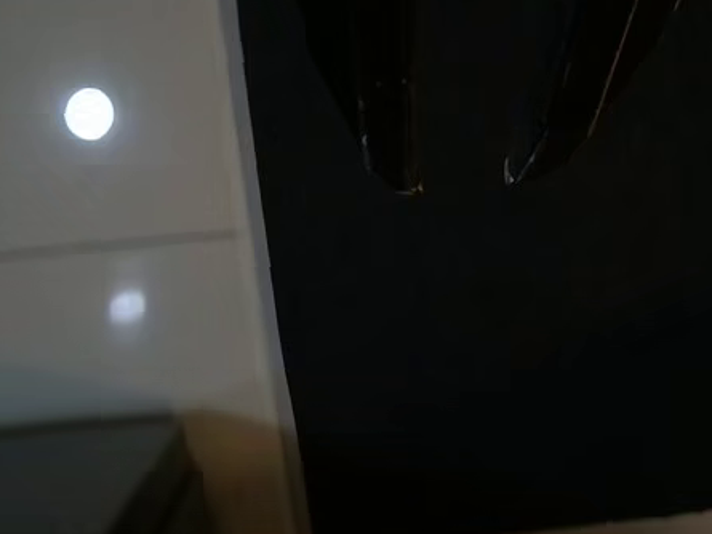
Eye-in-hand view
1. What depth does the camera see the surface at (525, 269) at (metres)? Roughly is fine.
0.60
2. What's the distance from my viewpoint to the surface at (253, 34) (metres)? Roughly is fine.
0.56
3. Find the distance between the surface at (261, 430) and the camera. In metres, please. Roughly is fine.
0.65
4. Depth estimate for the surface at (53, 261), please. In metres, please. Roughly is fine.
0.62
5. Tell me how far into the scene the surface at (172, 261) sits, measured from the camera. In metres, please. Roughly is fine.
0.61
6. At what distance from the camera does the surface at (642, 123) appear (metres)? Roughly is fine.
0.56
